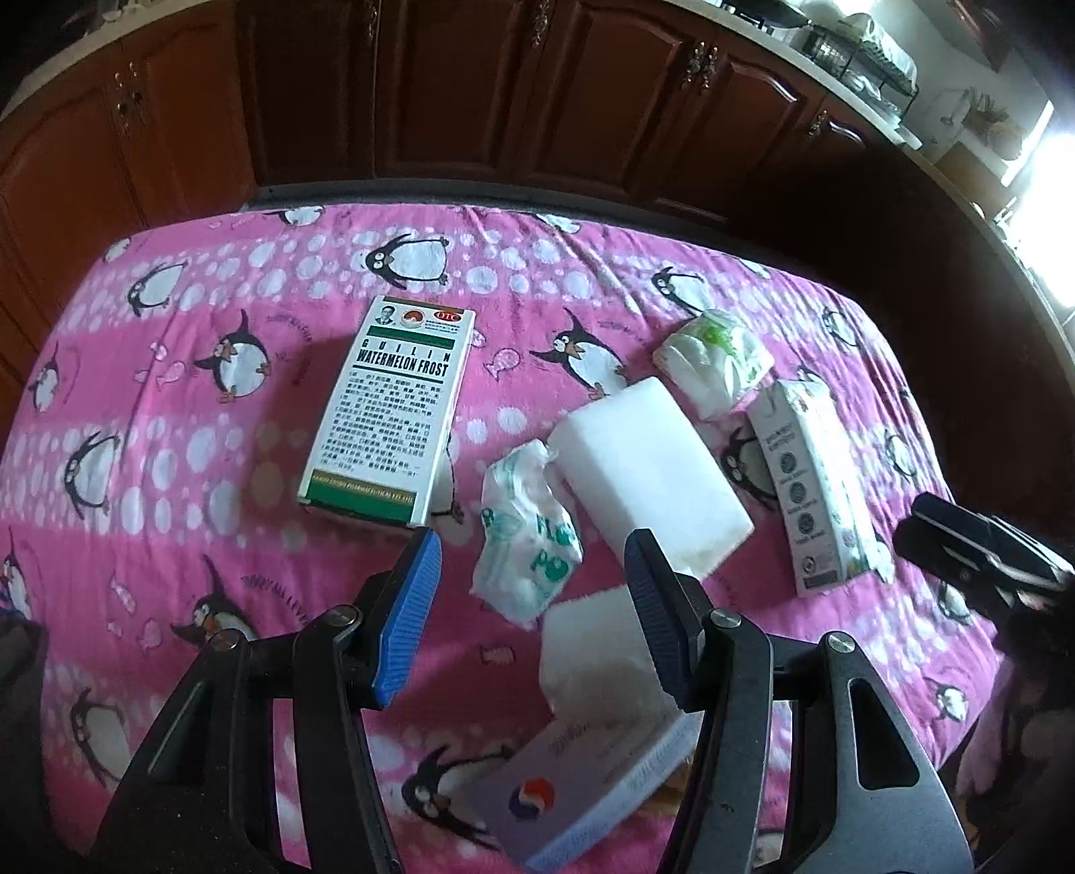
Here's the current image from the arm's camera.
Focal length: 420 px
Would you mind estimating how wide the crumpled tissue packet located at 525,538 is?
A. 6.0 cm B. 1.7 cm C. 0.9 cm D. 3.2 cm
D
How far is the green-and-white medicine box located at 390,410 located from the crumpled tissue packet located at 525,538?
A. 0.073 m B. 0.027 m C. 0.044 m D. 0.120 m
A
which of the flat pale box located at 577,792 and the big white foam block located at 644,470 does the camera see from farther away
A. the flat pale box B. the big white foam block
B
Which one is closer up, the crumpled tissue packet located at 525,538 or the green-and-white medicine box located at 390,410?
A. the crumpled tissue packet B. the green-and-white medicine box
A
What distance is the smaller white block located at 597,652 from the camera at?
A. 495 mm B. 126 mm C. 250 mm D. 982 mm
B
